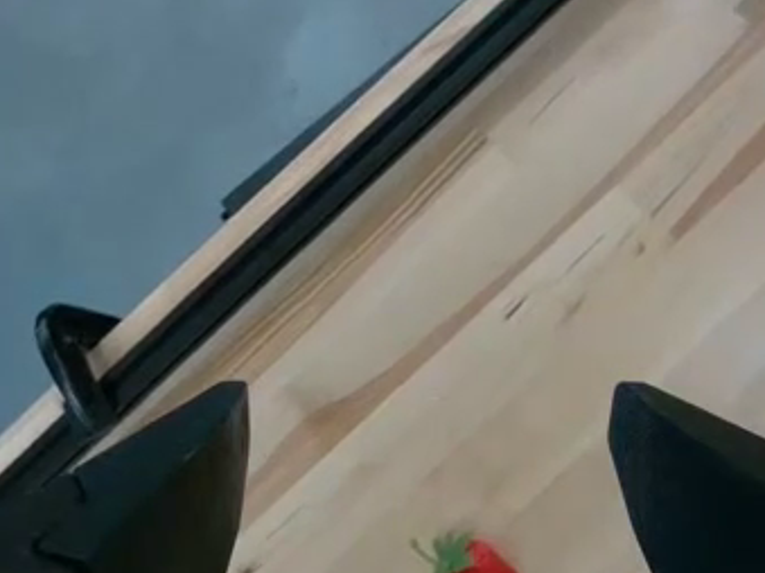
Operator: Before grasping the strawberry at pixel (475,571), should you move the gripper right? Answer yes or no.
Robot: Yes
Operator: Estimate how much forward motion is left before the fingertips draw level with the strawberry at pixel (475,571).
Robot: 18.3 cm
Operator: Point the gripper at the strawberry at pixel (475,571): going by the camera picture, up or down?
Robot: Down
